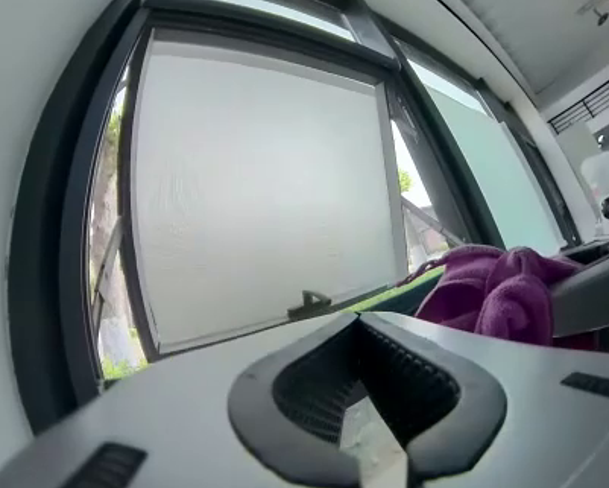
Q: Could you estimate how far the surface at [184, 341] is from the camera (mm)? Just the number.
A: 480
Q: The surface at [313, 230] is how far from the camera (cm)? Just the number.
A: 59.8
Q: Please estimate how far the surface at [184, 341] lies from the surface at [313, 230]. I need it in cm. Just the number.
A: 39.2
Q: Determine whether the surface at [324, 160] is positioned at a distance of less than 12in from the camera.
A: no
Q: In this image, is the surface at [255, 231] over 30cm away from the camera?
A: yes
